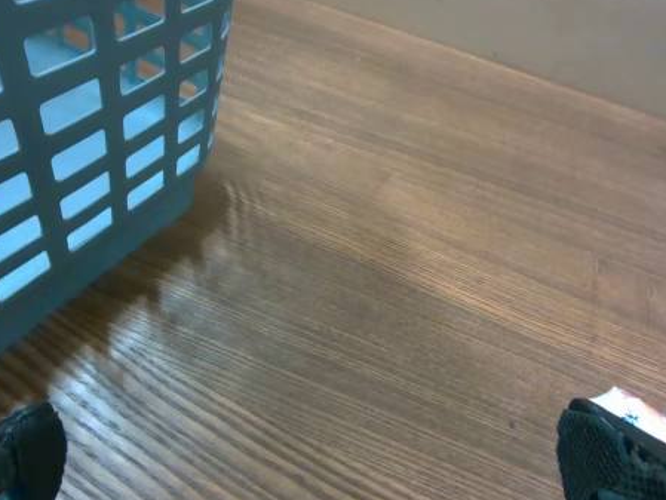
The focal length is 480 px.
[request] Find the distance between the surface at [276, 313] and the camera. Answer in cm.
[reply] The camera is 27.2 centimetres from the surface at [276, 313].
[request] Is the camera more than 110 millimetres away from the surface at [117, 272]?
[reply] Yes.
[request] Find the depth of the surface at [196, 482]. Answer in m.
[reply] Close to 0.205 metres.
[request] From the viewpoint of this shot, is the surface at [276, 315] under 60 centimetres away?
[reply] Yes.
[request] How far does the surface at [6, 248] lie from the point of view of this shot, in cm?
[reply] The surface at [6, 248] sits about 18.4 centimetres away.
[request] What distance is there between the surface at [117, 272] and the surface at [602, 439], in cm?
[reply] About 25.6 centimetres, straight-line.
